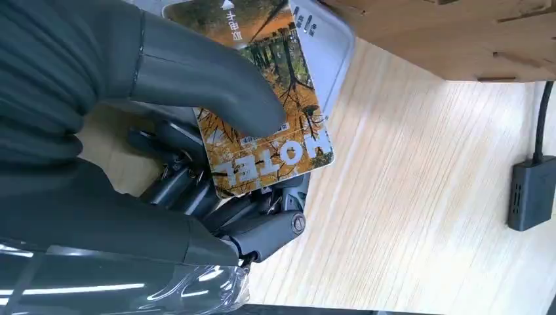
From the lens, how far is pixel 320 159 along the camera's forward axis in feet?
0.39

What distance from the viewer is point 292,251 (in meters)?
0.20

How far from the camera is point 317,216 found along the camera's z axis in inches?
7.78

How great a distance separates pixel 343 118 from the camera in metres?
0.18

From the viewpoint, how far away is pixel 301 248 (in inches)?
7.82
